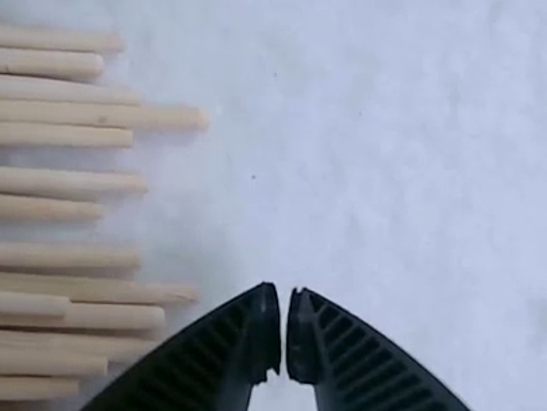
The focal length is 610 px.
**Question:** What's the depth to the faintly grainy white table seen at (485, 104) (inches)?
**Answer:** 6.8 inches.

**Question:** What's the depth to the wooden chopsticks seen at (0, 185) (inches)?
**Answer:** 5.7 inches.

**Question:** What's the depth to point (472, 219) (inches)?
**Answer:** 6.6 inches.

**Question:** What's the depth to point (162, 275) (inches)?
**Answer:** 5.9 inches.

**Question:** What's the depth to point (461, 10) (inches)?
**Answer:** 7.0 inches.

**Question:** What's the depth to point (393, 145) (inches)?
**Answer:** 6.5 inches.

